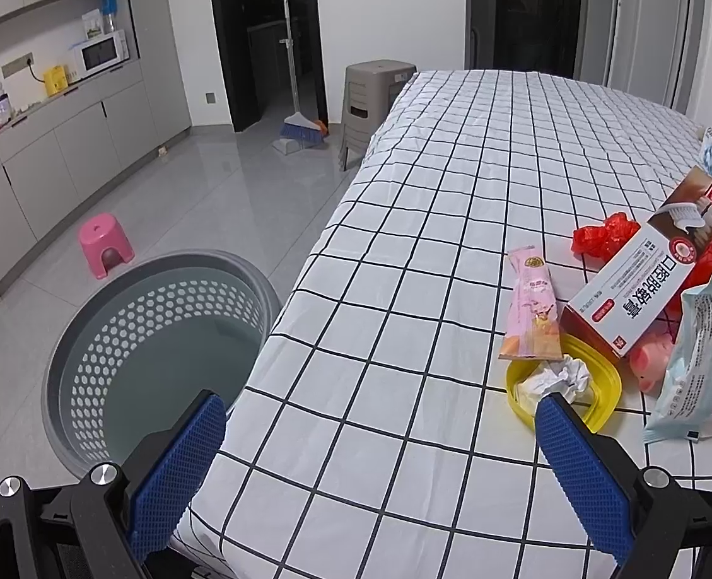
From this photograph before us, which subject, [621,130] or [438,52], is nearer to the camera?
[621,130]

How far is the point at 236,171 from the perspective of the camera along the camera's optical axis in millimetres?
2229

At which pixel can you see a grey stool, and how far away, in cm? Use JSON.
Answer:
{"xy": [375, 98], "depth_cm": 160.5}

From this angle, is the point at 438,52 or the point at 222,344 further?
the point at 438,52

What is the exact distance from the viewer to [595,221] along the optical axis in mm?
352

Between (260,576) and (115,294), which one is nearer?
(260,576)

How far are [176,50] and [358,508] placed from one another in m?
3.307

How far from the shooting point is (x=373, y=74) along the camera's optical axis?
1542 millimetres

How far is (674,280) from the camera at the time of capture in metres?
0.201

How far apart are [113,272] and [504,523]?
1916 millimetres

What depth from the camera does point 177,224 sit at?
1.847 m

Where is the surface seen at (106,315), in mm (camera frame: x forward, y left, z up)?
(380, 289, -30)

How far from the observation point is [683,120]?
67.7 centimetres

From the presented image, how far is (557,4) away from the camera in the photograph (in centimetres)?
234.8

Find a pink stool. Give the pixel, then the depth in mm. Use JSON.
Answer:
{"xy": [104, 243], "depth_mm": 1541}

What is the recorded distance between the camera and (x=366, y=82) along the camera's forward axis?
159.7 cm

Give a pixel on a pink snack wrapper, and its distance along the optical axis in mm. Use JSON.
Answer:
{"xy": [533, 306], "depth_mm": 230}

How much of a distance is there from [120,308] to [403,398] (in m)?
0.349

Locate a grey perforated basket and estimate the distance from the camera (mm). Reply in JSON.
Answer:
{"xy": [154, 344], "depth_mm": 436}

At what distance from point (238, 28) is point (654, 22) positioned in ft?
9.041

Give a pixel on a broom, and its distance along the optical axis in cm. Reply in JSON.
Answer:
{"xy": [299, 129], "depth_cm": 223.1}

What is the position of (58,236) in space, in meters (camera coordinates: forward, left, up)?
(1.937, 1.931, 0.329)
